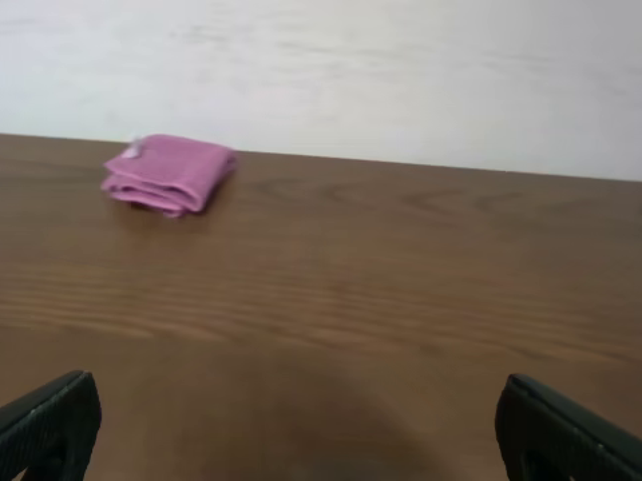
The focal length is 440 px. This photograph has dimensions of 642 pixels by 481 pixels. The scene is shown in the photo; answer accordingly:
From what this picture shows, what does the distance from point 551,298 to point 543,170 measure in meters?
0.321

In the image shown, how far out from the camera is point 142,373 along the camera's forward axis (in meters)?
0.326

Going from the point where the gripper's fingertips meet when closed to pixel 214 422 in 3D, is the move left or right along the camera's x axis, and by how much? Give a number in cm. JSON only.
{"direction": "left", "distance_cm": 6.9}

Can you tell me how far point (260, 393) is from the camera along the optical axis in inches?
12.78

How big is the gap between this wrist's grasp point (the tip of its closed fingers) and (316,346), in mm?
278

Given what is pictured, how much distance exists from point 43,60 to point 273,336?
544mm

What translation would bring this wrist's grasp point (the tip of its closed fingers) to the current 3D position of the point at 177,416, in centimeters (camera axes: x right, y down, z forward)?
(-9.6, 9.1, 20.7)

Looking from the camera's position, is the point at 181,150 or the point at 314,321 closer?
the point at 314,321

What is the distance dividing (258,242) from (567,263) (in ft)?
1.136

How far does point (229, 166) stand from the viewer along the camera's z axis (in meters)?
0.571

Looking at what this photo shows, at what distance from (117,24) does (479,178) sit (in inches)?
21.78

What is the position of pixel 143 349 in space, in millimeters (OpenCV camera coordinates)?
(-145, 89, 344)

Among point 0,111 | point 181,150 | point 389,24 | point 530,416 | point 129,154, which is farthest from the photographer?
point 0,111

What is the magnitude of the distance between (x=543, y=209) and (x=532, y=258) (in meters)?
0.127

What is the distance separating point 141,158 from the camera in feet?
1.632

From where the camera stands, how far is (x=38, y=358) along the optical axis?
0.324 metres

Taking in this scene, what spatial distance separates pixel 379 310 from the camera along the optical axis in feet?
1.343

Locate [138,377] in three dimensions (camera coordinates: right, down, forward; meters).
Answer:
(-0.140, 0.105, 0.322)

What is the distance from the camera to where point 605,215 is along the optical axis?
59.8cm

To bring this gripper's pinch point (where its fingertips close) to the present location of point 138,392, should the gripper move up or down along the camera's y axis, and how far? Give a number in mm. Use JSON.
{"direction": "down", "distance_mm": 79}

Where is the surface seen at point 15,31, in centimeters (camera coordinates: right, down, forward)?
(-42.6, -29.2, 57.5)

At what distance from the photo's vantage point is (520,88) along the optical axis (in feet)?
2.060

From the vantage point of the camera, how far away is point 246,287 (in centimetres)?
41.4

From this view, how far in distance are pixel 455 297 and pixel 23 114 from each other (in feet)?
2.209

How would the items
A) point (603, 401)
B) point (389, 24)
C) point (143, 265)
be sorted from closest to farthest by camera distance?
point (603, 401), point (143, 265), point (389, 24)

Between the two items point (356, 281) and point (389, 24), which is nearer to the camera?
point (356, 281)

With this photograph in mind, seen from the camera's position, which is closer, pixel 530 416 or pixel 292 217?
pixel 530 416
